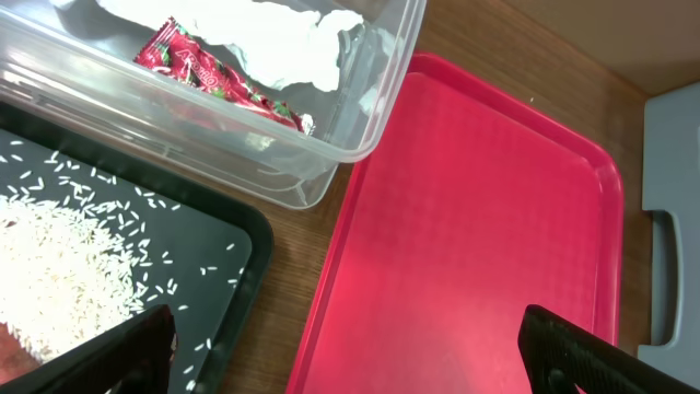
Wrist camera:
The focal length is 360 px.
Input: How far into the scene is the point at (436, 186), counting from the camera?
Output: 12.8 inches
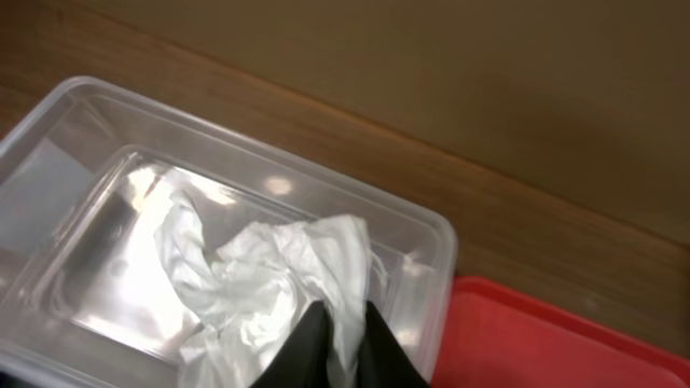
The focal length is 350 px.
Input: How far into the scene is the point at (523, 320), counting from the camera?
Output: 13.4 inches
